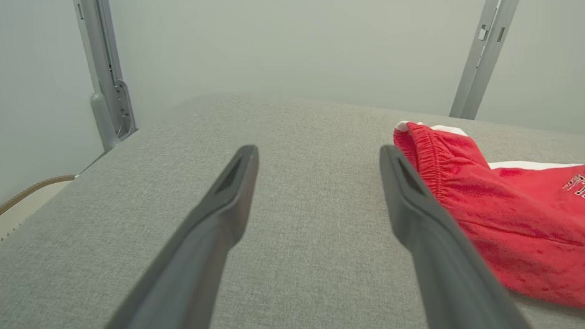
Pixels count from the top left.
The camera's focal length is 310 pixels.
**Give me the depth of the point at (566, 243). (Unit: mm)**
215 mm.

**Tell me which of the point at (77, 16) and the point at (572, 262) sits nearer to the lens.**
The point at (572, 262).

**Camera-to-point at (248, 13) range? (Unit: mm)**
755 mm.

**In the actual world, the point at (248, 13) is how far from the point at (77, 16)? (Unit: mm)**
398 mm.

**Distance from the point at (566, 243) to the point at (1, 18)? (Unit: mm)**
839 mm.

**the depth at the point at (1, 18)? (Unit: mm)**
512 mm.

